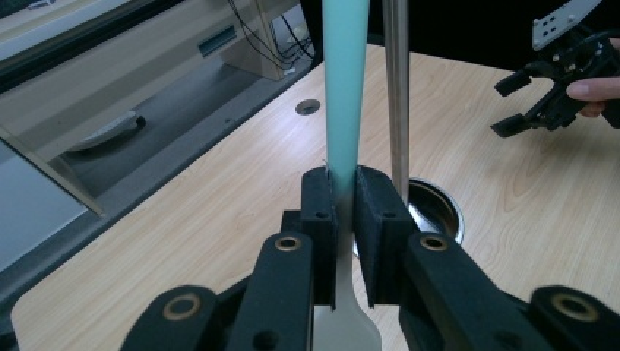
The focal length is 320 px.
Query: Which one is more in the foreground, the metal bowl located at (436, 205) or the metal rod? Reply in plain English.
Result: The metal rod is nearer the lens.
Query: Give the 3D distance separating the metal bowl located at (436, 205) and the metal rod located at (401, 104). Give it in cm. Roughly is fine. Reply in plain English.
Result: Just about 20 cm.
